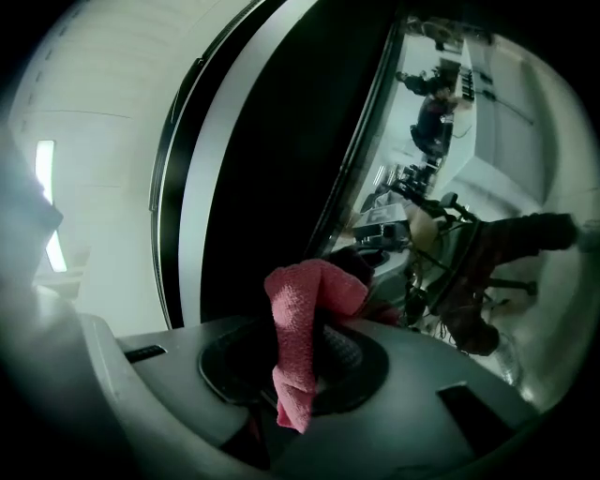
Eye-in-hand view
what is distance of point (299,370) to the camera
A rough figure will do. 6 cm.
